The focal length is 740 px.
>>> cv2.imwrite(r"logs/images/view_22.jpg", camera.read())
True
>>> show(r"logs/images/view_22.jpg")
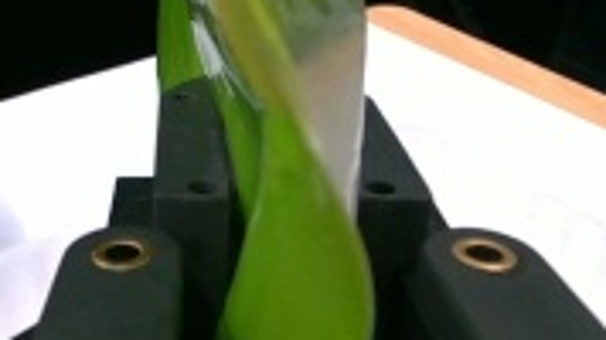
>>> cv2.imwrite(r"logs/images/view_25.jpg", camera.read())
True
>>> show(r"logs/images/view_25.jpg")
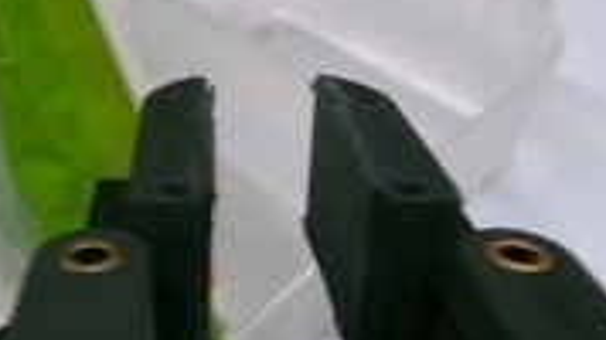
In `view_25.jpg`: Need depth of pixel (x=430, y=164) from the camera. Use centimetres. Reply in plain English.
It's roughly 8.5 cm from the lens.
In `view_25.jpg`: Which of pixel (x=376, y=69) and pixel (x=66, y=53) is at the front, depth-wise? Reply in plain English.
Pixel (x=66, y=53), by the look of it.
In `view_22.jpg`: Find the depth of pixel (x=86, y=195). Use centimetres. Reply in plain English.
Its depth is about 41.5 cm.
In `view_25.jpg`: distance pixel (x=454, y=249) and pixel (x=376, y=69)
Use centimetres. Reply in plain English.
It comes to 24.5 cm.
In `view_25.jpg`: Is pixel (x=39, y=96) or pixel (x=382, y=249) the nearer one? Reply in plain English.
Pixel (x=382, y=249), by the look of it.
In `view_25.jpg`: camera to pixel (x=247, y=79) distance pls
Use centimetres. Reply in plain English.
Roughly 24.6 cm from the viewpoint.
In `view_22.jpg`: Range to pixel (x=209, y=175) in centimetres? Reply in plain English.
Its depth is about 8.6 cm.
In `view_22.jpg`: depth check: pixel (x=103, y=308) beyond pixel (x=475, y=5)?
No
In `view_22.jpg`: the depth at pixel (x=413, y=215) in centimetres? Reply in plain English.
About 8.4 cm.
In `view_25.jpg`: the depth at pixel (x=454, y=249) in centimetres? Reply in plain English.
It's roughly 7.5 cm from the lens.
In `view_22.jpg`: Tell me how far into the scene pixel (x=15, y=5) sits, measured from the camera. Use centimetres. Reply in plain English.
Close to 108.8 cm.
